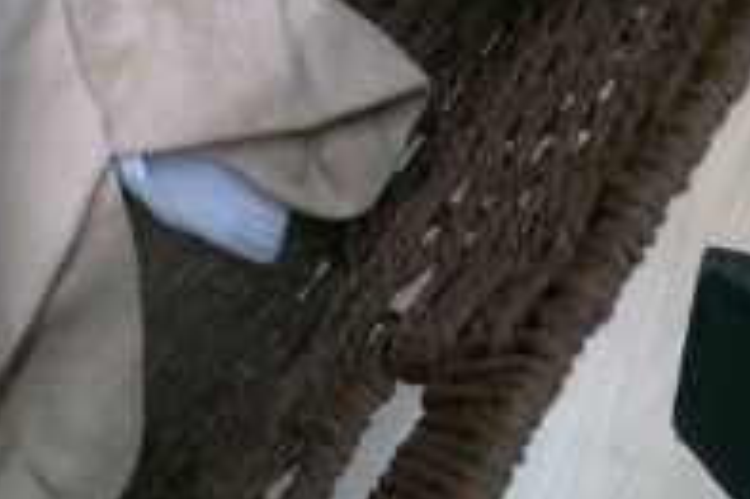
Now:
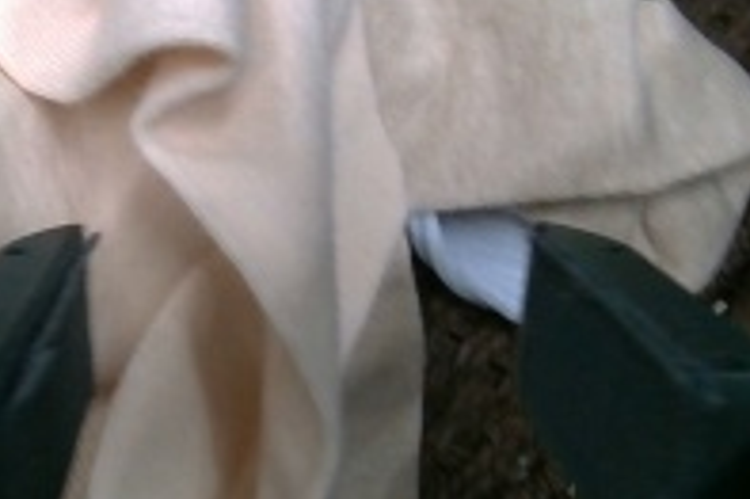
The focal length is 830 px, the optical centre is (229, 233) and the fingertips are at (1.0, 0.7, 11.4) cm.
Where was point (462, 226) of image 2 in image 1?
[167, 167]
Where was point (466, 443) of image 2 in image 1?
[187, 352]
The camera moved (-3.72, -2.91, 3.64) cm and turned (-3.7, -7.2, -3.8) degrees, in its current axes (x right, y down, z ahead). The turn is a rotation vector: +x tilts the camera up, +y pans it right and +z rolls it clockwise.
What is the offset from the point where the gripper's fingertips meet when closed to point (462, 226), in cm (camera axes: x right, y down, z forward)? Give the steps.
In image 1: (167, 167)
Lens distortion: small
Without the rotation = (167, 167) rotated by (3.7, 7.2, 3.8) degrees = (278, 112)
Shift in x = 278 - 462 = -184 px
Pixels from centre = 278 - 229 = 49 px
Depth = (focal length * move right - pixels from centre * move ahead) / shift = (830 * (-3.72) - 49 * 3.64) / (-184) = (-3087.6 - 178.36) / (-184) = -3265.96 / (-184) = 17.7 cm
Right of the camera = (x - centre x) * depth / focal length = (462 - 229) * 17.7 / 830 = 5.0 cm
Down from the camera = (y - centre y) * depth / focal length = (226 - 233) * 17.7 / 830 = -0.1 cm
From the fingertips = (right, down, depth) - fingertips = (5.0, -0.1, 17.7) - (1.0, 0.7, 11.4) = (4.0, -0.8, 6.3) cm
Would the fingertips close on that exact spot? no
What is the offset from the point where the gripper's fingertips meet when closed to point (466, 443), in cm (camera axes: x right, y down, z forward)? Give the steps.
In image 1: (187, 352)
Lens distortion: small
Without the rotation = (187, 352) rotated by (3.7, 7.2, 3.8) degrees = (285, 298)
Shift in x = 285 - 466 = -181 px
Pixels from centre = 285 - 229 = 56 px
Depth = (focal length * move right - pixels from centre * move ahead) / shift = (830 * (-3.72) - 56 * 3.64) / (-181) = (-3087.6 - 203.84) / (-181) = -3291.44 / (-181) = 18.2 cm
Right of the camera = (x - centre x) * depth / focal length = (466 - 229) * 18.2 / 830 = 5.2 cm
Down from the camera = (y - centre y) * depth / focal length = (443 - 233) * 18.2 / 830 = 4.6 cm
From the fingertips = (right, down, depth) - fingertips = (5.2, 4.6, 18.2) - (1.0, 0.7, 11.4) = (4.2, 3.9, 6.8) cm
Would the fingertips close on that exact spot? no
